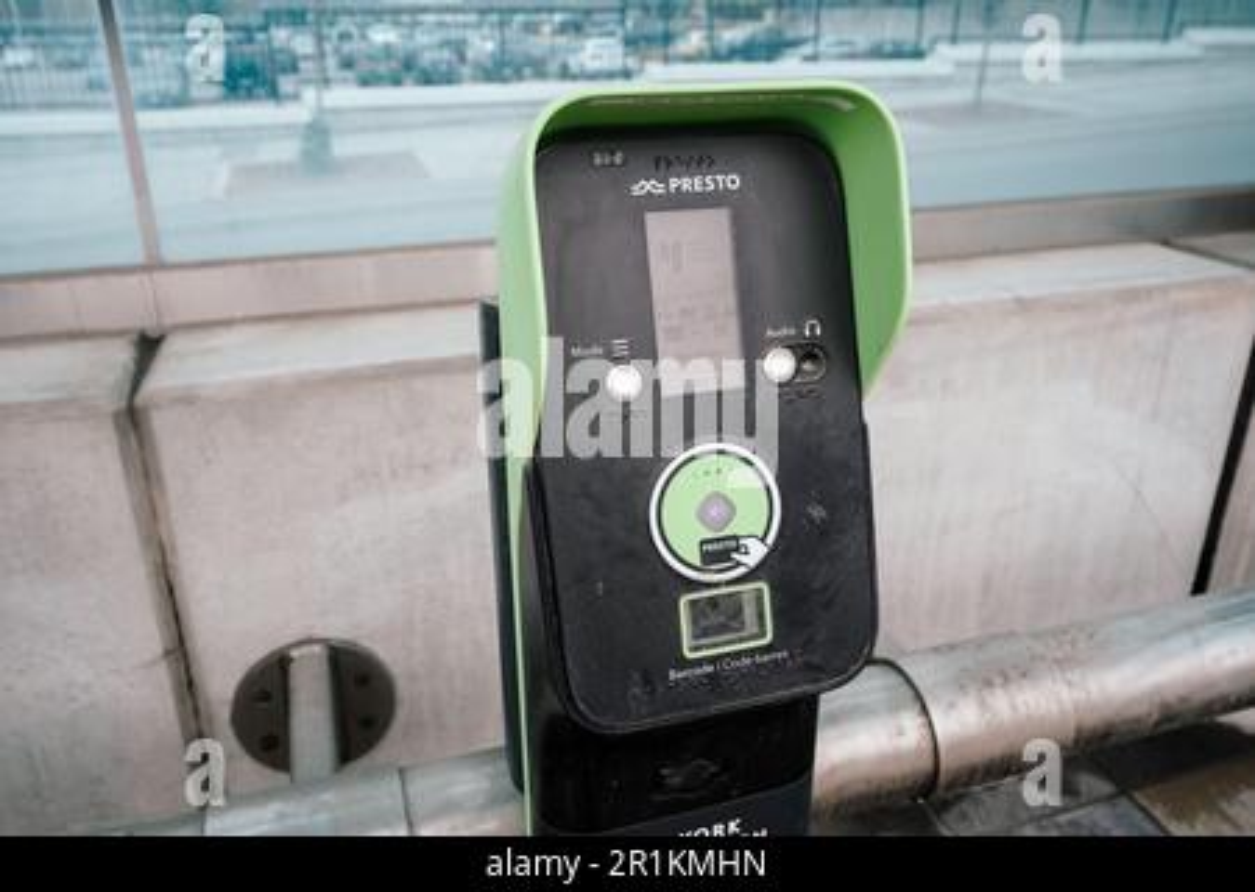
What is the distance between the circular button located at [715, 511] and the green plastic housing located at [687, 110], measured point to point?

It's about 0.209 m.

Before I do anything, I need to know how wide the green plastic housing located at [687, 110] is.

I'd estimate 0.206 m.

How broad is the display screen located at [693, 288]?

Best guess: 0.043 m.

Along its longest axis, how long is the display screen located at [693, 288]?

around 0.093 m

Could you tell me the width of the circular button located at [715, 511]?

Somewhere near 0.068 m.

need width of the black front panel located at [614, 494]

Approximately 0.168 m.

